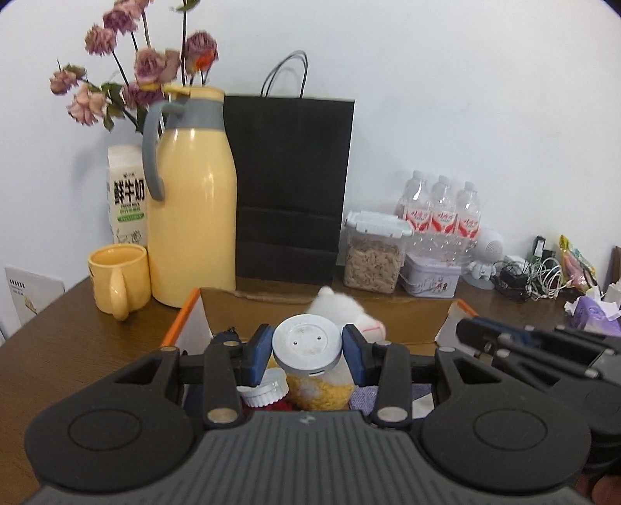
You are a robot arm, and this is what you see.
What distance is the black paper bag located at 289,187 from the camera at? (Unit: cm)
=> Maybe 48.0 cm.
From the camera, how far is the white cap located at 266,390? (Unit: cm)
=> The camera is 19.7 cm from the white cap located at 266,390.
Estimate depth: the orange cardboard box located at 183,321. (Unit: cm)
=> It's 24.7 cm away.
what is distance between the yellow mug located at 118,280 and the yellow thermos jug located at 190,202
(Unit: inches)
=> I get 5.4 in.
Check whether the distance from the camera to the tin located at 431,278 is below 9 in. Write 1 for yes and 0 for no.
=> 0
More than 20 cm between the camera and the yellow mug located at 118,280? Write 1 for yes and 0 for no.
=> 1
